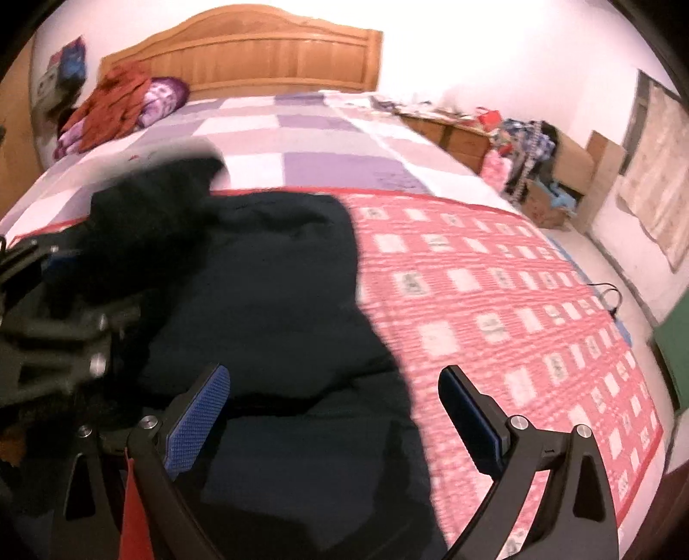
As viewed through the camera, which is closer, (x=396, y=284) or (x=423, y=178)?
(x=396, y=284)

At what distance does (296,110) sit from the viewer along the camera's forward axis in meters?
1.034

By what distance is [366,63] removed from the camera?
128.1 cm

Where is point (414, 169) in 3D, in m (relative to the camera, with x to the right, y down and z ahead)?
(0.196, -0.312, 0.613)

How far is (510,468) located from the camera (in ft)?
0.153

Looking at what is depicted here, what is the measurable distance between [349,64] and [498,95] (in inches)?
54.65

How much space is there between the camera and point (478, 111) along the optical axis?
164.9cm

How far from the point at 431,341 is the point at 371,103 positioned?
65.59 inches

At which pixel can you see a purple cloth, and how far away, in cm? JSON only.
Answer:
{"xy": [162, 99], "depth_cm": 83.2}

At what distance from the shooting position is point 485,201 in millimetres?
569

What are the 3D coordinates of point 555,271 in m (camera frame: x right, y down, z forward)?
(0.434, -0.040, 0.398)

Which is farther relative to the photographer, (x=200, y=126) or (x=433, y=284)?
(x=200, y=126)

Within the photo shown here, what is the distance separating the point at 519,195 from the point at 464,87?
106.4 centimetres

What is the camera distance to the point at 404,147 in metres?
0.764

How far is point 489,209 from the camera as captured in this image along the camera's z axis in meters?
0.529

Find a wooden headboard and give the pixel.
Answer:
(259, 51)

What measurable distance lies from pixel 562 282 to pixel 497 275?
191mm

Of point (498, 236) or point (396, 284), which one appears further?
point (498, 236)

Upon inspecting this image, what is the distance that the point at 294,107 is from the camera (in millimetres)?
1075
